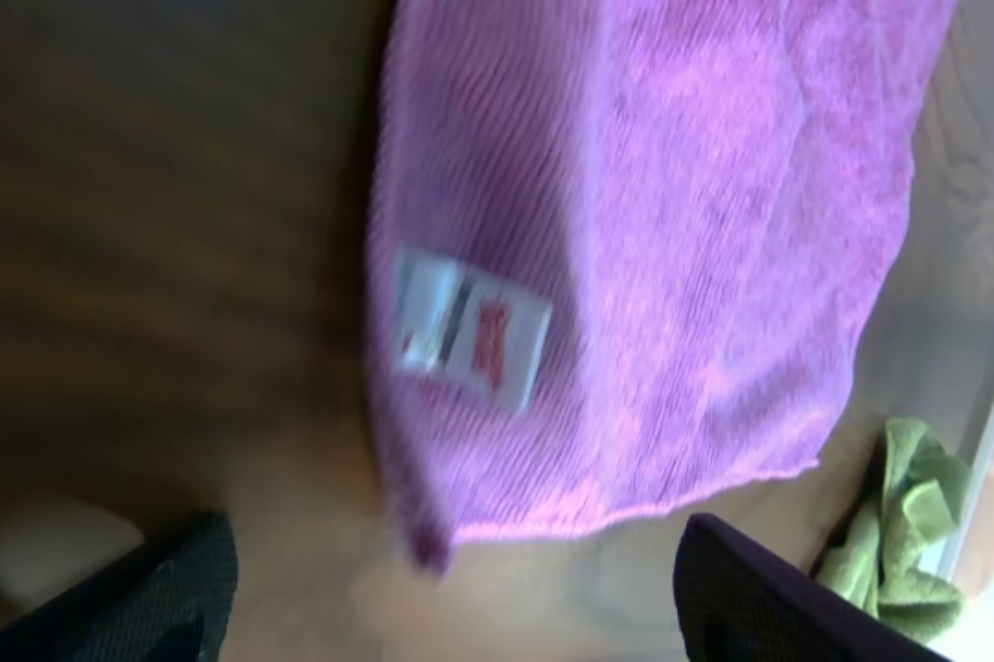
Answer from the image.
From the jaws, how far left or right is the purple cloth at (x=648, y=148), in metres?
right: 0.050 m
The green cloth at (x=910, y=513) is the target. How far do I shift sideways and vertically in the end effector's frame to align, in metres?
right: 0.310 m / down: 0.212 m
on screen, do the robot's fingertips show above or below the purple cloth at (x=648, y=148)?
below
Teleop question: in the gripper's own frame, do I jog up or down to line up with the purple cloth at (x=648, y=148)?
up
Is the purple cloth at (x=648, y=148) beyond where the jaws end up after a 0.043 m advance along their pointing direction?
yes
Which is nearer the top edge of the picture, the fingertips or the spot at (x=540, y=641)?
the fingertips
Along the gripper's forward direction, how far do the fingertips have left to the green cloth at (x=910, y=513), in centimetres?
23.3 cm
